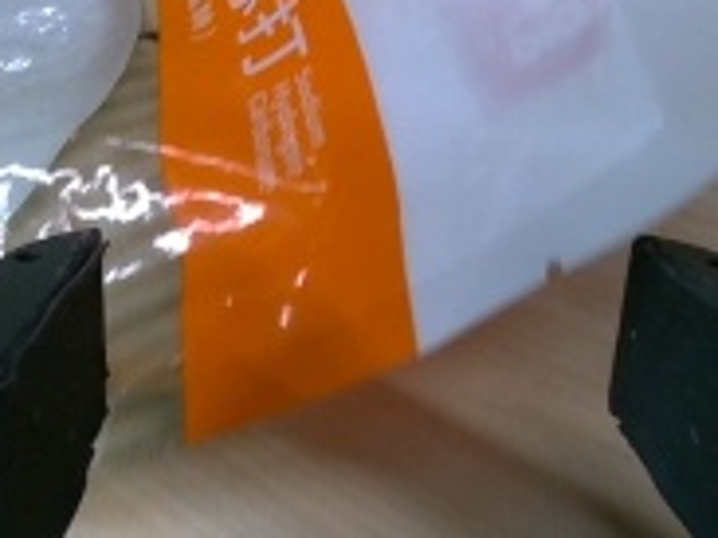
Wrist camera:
<question>What's the camera depth reading for the packet at (370, 5)? I need it in cm. Tell me briefly.</question>
<answer>It's 13.1 cm away.</answer>
<question>What's the camera depth reading for the spot at (119, 292)? I need it in cm. Tell me briefly.</question>
<answer>It's 13.1 cm away.</answer>
<question>What's the camera depth reading for the spot at (319, 422)? I need it in cm. Tell me briefly.</question>
<answer>It's 13.7 cm away.</answer>
